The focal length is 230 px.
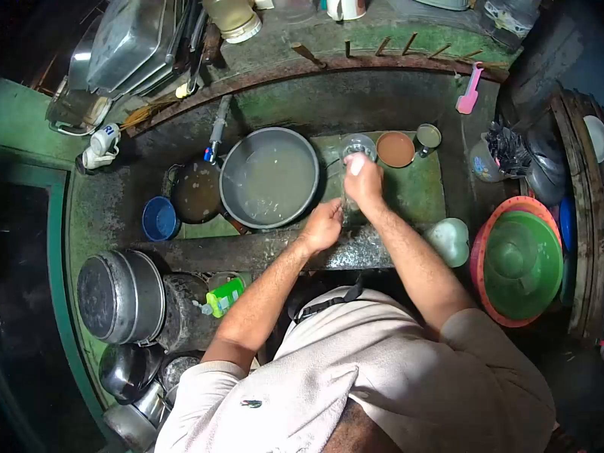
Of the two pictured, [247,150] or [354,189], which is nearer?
[354,189]

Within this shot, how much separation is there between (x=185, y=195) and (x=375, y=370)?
1.10 metres

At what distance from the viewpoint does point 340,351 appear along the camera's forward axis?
0.26 metres

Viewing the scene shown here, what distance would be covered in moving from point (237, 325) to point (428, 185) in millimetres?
864

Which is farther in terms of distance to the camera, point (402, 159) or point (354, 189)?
point (402, 159)

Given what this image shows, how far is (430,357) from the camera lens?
0.614 ft

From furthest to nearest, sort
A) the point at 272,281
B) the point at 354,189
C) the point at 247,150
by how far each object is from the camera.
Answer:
the point at 247,150, the point at 354,189, the point at 272,281

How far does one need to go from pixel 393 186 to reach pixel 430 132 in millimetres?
276

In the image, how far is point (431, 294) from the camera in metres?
0.32

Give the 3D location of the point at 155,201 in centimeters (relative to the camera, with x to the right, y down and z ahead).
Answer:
(-80.7, -14.6, 109.1)

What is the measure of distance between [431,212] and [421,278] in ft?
1.99

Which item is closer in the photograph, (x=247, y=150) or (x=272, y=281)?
(x=272, y=281)

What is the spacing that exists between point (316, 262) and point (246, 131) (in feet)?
1.87

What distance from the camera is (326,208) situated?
0.44 meters

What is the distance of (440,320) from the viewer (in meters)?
0.30

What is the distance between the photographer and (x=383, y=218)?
41.3cm

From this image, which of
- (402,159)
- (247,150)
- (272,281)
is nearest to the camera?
(272,281)

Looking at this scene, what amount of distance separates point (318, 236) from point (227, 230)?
72.5 cm

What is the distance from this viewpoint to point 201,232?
1080 millimetres

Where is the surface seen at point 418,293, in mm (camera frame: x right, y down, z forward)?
(196, 112, 347)

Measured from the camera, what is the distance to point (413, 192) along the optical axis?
85.7 cm

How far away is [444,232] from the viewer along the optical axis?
60.5 centimetres

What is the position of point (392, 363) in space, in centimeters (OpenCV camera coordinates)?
(9.2, 14.2, 19.6)
